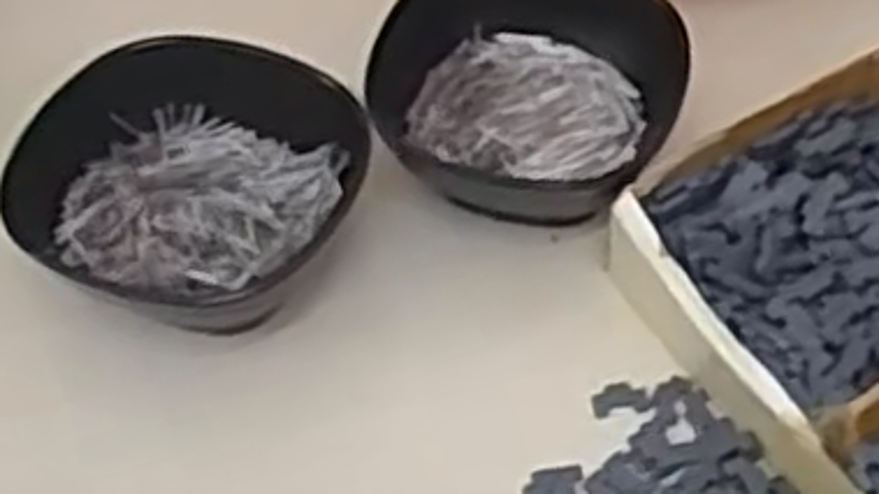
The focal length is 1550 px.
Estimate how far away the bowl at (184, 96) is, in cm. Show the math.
Endpoints: (39, 109), (333, 239)
True size ≈ 10.9 cm
Apparent size = √((333 - 39)² + (239 - 109)²) = 321 px
Depth = focal length · true size / apparent size = 1550 · 10.9 / 321 = 52.6 cm
